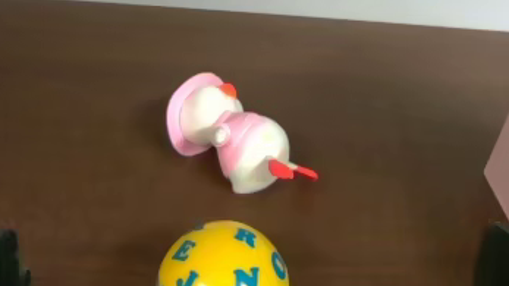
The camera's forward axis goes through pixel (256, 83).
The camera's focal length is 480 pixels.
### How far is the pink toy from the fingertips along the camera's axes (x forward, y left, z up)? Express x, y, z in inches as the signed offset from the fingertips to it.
(10.0, 1.3, 0.2)

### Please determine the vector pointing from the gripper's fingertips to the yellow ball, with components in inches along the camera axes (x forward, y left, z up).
(5.0, 0.6, -2.3)

